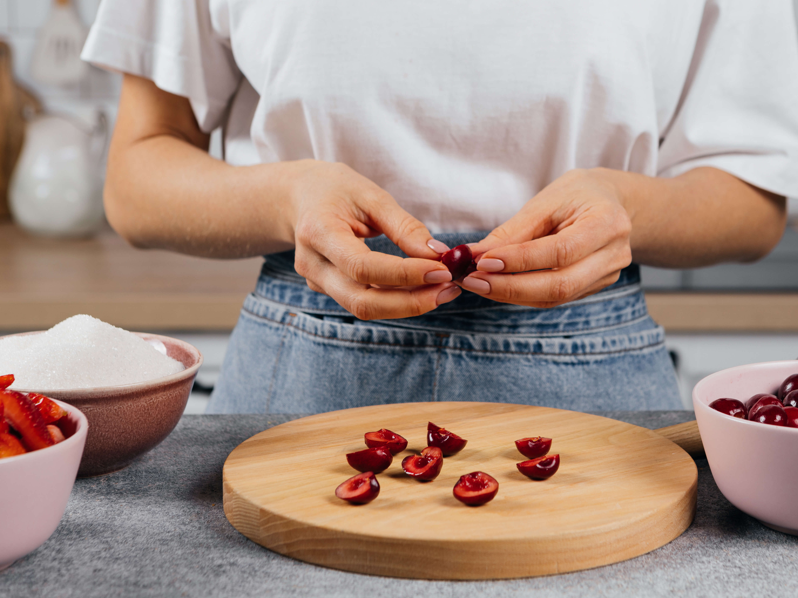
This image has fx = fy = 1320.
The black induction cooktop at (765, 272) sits 63 inches from the camera.
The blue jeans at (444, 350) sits 41 inches from the camera.
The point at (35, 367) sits 32 inches from the camera.
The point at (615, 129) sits 42 inches from the camera.
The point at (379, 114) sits 41 inches from the camera.
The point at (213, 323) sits 59 inches from the camera.
